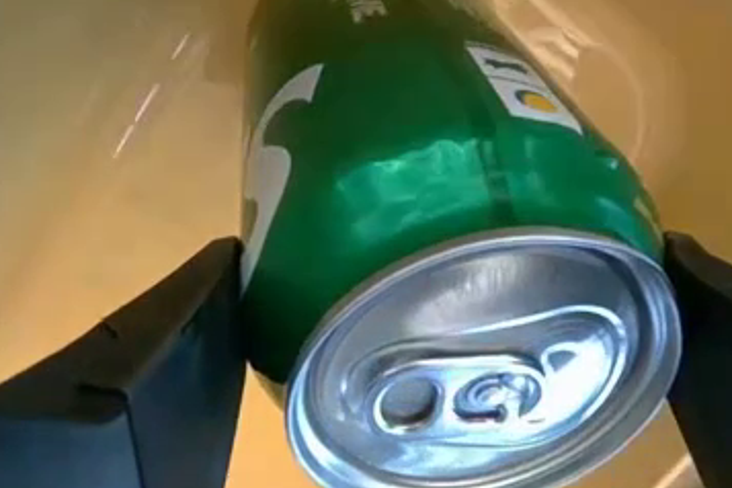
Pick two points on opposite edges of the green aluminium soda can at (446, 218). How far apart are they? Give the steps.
Physical size ~ 5.6 cm
Edge pixels: (242, 262), (637, 178)
Size in pixels = sqrt((637 - 242)**2 + (262 - 178)**2) = 404 px
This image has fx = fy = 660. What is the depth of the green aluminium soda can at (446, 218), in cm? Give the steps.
Depth = focal length * physical size / size in pixels = 660 * 5.6 / 404 = 9.1 cm
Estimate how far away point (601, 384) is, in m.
0.093
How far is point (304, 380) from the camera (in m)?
0.082
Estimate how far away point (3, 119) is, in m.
0.133
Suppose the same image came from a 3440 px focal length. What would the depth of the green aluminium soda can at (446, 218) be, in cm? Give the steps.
Depth = focal length * physical size / size in pixels = 3440 * 5.6 / 404 = 47.7 cm
